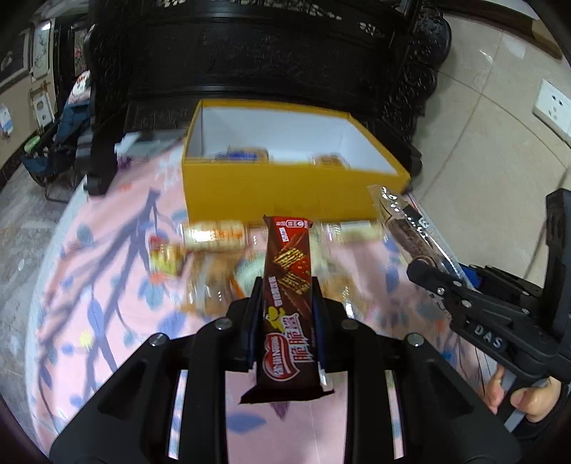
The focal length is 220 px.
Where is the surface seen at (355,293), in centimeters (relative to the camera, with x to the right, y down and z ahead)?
(9.0, 8.5, 26.1)

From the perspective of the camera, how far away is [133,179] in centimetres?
33.3

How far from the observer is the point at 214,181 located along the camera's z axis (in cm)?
23.2

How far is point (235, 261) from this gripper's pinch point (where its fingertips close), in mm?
138

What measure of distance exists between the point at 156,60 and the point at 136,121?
140 millimetres

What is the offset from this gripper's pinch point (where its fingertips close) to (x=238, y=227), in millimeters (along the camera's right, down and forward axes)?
(-55, -34, 129)

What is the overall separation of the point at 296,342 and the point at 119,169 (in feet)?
1.552

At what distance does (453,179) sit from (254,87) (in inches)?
19.01

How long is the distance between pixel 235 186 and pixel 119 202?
0.723 feet

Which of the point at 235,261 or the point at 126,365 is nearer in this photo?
the point at 126,365

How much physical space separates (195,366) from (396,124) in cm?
56.9

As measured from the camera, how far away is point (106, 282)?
211 mm

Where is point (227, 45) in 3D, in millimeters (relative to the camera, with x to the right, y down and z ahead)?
(-114, -362, 316)

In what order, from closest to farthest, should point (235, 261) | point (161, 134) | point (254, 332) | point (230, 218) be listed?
point (254, 332) → point (235, 261) → point (230, 218) → point (161, 134)

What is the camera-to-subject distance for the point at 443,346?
236mm

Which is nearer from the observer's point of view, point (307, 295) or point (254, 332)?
point (254, 332)

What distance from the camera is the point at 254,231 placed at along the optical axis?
0.316 m

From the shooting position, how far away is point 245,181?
243 mm

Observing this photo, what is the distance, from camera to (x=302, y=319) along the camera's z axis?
0.088 m

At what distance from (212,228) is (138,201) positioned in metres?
0.172

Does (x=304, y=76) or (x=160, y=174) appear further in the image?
(x=304, y=76)

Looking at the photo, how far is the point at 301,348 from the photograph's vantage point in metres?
0.078

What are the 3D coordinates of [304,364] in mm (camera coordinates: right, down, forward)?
(7, 53, 72)

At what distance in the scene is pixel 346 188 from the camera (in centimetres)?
28.6

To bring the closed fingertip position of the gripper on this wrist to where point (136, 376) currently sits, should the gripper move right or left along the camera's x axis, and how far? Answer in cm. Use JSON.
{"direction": "left", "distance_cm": 4.7}

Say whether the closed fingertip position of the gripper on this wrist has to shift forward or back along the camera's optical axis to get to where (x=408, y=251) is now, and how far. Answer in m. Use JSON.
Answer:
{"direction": "forward", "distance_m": 0.029}

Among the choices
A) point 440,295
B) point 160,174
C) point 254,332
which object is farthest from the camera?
point 160,174
